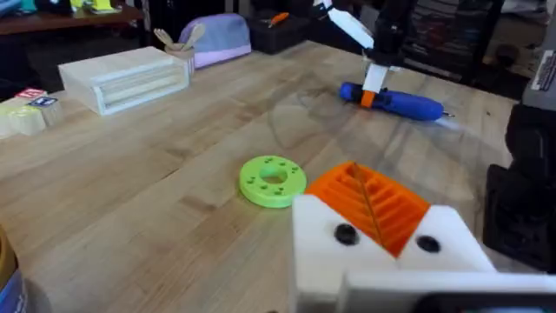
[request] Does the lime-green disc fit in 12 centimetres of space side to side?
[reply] yes
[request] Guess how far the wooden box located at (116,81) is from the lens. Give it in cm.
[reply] 54.5
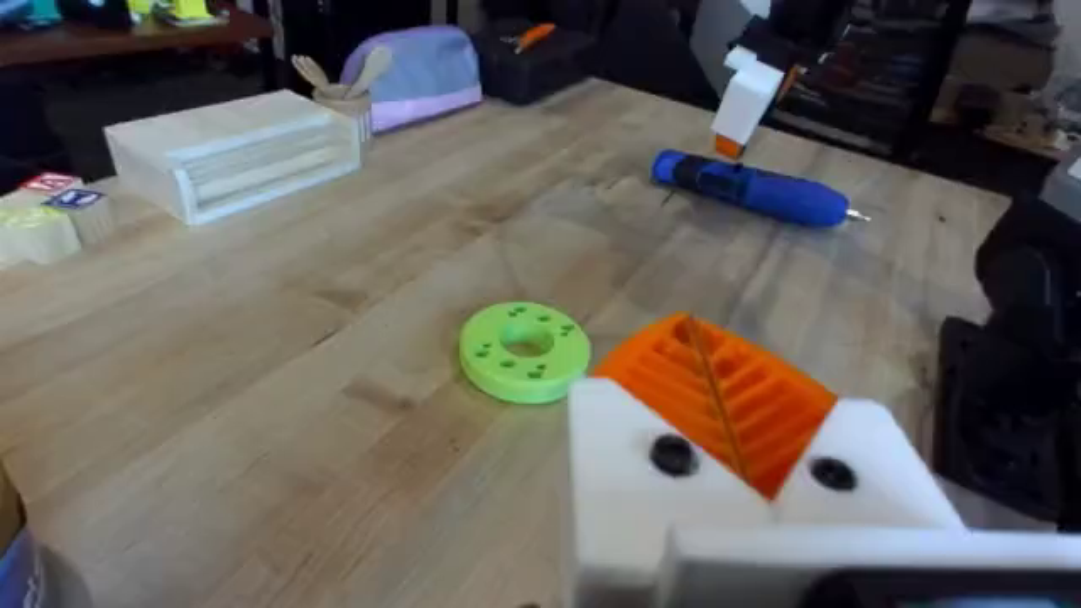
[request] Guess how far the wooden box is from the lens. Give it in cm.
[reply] 53.7
